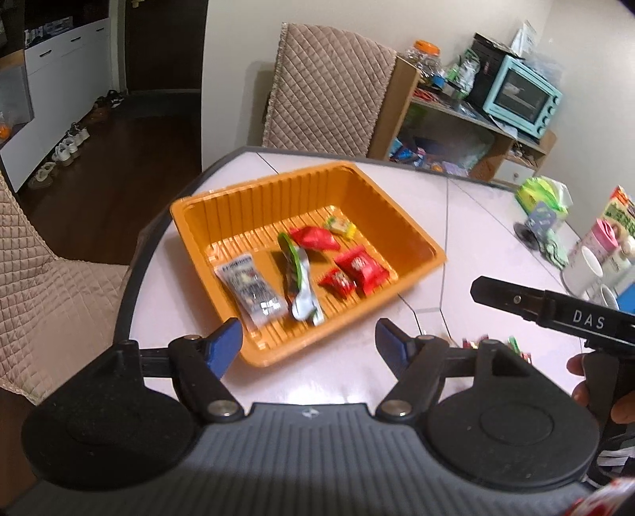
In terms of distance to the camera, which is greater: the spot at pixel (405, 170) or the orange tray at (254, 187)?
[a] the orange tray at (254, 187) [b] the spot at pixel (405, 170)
b
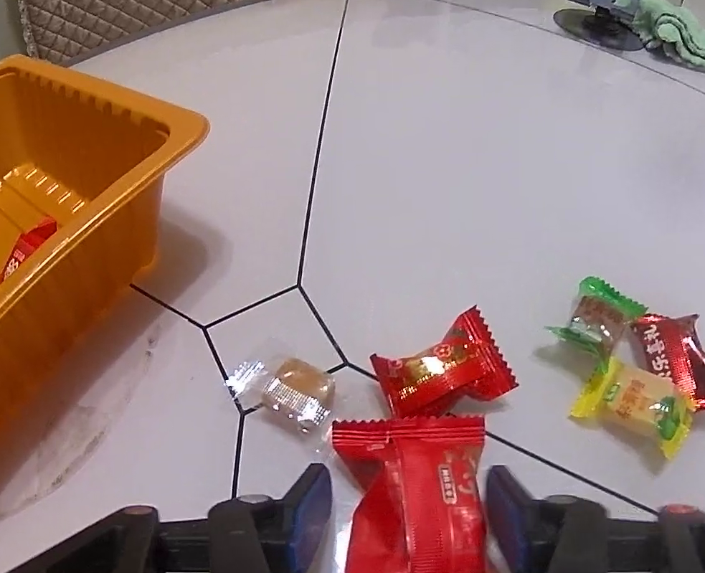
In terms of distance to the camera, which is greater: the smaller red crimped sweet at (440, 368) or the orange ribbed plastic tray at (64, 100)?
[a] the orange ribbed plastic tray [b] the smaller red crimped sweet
a
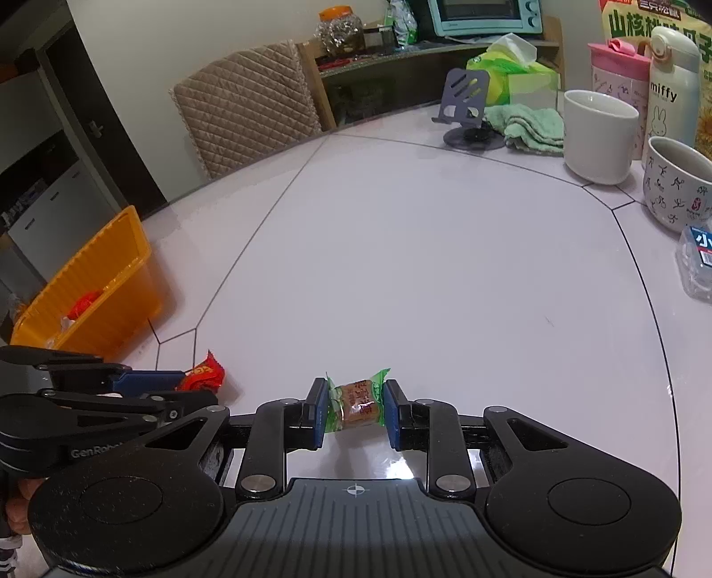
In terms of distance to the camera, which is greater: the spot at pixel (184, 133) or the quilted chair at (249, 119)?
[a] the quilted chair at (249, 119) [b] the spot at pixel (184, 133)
b
